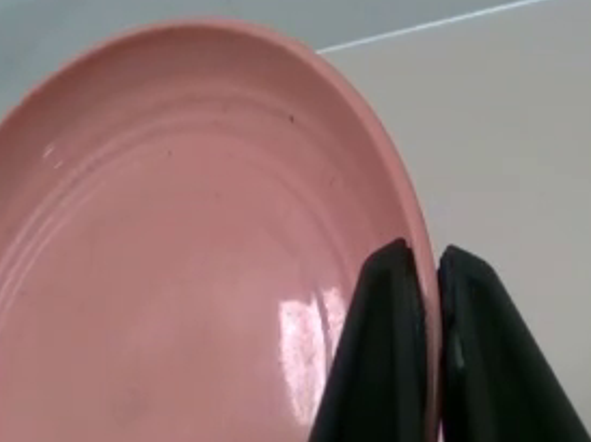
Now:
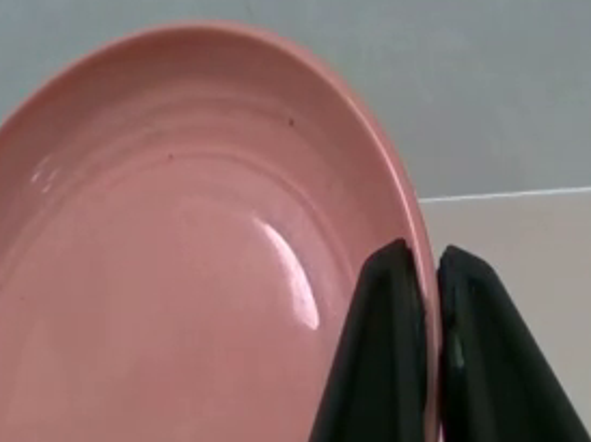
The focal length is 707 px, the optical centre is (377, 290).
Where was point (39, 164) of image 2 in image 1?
moved
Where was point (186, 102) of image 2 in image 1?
moved
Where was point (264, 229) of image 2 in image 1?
moved
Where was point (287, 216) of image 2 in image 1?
moved
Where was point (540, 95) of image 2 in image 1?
out of view
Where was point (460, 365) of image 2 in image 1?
on the gripper
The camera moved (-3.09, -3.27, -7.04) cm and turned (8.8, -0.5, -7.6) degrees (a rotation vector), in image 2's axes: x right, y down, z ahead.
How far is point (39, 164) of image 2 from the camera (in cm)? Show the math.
Same point in image 1: it moved, so can't triangulate
Depth ≈ 17.5 cm
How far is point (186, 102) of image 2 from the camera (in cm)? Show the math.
Same point in image 1: it moved, so can't triangulate
Depth ≈ 16.0 cm
